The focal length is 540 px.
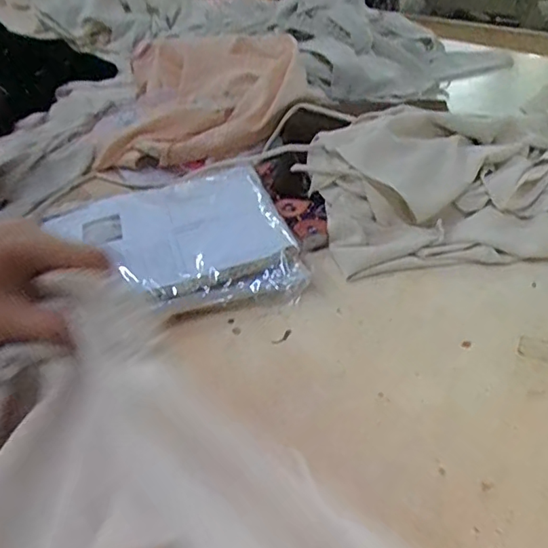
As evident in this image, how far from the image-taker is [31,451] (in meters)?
0.24

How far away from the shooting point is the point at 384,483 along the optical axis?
390 millimetres

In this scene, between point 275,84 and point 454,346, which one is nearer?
point 454,346

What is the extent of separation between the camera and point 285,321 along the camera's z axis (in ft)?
1.76

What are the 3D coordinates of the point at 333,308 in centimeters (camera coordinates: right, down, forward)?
(6.0, 3.5, 54.4)

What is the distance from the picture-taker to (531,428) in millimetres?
413

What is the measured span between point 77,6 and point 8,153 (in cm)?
48.0

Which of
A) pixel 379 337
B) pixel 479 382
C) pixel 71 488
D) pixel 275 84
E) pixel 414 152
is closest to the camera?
pixel 71 488

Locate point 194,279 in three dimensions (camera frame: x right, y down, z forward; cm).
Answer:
(-8.0, 0.6, 54.3)

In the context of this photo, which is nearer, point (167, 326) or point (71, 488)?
point (71, 488)

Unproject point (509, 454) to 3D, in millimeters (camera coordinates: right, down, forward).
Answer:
(174, 133, 399)

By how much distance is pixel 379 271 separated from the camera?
0.58m

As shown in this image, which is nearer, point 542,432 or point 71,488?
point 71,488

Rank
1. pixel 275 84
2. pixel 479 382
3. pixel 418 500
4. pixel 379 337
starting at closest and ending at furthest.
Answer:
pixel 418 500 → pixel 479 382 → pixel 379 337 → pixel 275 84

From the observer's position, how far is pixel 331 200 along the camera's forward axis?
0.63 meters

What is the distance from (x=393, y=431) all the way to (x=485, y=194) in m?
0.31

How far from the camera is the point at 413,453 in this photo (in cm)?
40.7

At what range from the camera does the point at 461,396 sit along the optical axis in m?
0.44

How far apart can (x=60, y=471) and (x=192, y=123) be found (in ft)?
2.14

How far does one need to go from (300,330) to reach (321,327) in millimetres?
20

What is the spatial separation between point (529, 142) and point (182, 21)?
85.3 centimetres

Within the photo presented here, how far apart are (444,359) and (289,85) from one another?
46.3 cm

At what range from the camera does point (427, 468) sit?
39.5 cm
